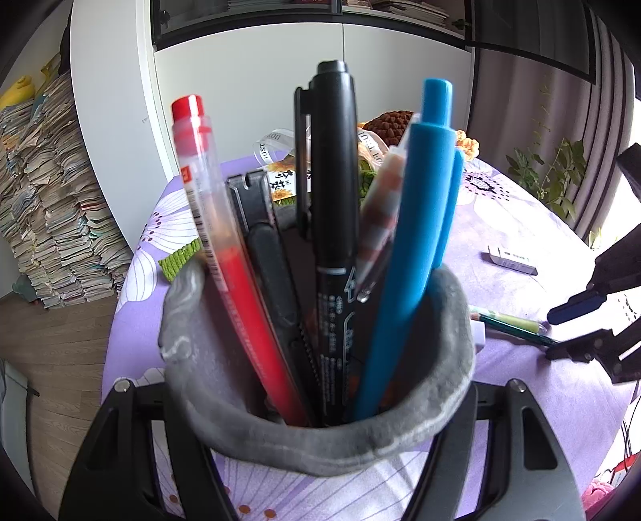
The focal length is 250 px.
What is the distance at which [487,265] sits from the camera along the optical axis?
0.19 m

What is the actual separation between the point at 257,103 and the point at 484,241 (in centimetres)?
64.4

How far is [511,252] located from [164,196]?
458 mm

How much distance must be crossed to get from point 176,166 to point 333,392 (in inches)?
30.15

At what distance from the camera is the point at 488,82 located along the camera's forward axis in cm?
60.1

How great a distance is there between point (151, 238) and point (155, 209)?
0.269ft

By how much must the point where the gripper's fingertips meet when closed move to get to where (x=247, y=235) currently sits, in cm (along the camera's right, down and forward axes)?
(-2.0, -4.2, -6.7)

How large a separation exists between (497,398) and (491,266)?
16.6 cm

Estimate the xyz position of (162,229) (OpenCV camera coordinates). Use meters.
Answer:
(-0.191, -0.039, 0.247)

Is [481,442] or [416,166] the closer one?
[416,166]

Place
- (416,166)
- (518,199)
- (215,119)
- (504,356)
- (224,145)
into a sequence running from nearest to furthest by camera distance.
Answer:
1. (416,166)
2. (504,356)
3. (518,199)
4. (215,119)
5. (224,145)

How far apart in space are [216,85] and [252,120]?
151mm

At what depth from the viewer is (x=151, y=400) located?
66mm

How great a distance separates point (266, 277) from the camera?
0.217 ft

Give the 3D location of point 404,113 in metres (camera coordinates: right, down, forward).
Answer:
(0.111, -0.201, 0.277)

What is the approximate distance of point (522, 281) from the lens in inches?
6.88

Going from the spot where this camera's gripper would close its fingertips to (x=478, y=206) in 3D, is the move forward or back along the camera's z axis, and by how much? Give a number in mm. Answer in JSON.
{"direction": "forward", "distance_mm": 137}

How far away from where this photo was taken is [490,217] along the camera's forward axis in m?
0.25

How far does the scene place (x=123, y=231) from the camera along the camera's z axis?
60.6 cm

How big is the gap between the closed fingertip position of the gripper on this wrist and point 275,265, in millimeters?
74

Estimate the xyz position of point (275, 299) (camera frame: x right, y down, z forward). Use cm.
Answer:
(-1.3, 1.1, 6.7)

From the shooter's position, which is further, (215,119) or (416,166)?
(215,119)

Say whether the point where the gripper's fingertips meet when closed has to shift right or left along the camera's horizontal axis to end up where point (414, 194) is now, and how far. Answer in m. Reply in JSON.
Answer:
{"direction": "right", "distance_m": 0.019}

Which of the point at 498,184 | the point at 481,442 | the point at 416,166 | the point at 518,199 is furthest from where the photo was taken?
the point at 498,184

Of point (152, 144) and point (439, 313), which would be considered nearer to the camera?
point (439, 313)

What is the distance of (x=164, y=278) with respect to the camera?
0.19 metres

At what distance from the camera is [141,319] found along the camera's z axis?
157mm
